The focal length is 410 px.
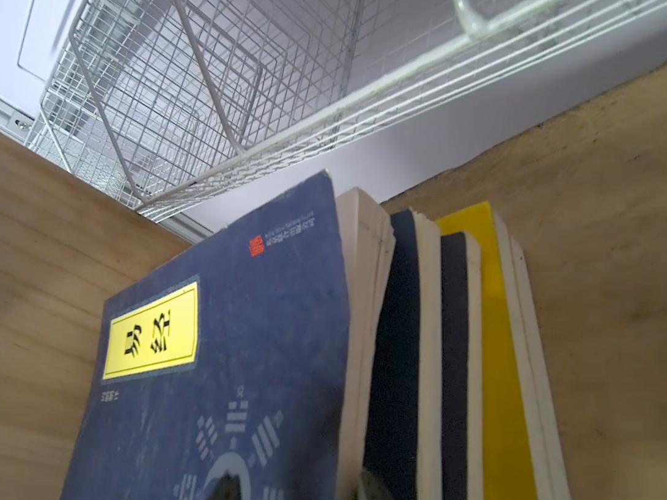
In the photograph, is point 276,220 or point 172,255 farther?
point 172,255

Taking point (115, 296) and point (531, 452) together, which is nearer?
point (531, 452)

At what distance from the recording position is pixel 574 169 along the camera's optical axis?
178 mm

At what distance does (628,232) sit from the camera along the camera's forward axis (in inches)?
6.07

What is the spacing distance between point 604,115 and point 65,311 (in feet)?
0.907

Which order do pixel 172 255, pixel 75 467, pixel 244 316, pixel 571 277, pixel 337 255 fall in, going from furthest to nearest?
pixel 172 255 → pixel 75 467 → pixel 571 277 → pixel 244 316 → pixel 337 255

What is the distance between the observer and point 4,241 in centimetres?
20.3

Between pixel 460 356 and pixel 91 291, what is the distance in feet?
0.679

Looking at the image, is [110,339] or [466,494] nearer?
[466,494]

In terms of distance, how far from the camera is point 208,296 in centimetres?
14.5

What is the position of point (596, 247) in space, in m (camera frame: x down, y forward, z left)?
(0.000, 0.159, -0.094)

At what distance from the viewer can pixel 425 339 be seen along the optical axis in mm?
121

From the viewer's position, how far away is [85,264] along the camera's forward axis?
22.9 cm

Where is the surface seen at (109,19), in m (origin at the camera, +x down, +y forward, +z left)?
(-0.175, 0.325, 0.183)

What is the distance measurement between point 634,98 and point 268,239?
15.5 cm

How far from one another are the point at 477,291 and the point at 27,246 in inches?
8.89

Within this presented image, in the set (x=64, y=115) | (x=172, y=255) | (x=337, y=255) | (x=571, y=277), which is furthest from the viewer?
(x=64, y=115)

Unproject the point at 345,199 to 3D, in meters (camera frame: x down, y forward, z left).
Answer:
(-0.013, 0.120, -0.003)

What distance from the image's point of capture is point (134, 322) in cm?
19.1

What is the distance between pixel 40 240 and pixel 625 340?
0.880 feet

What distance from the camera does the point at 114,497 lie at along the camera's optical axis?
0.507ft

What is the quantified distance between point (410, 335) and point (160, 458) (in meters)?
0.096

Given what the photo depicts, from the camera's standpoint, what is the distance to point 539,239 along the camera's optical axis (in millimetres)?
175
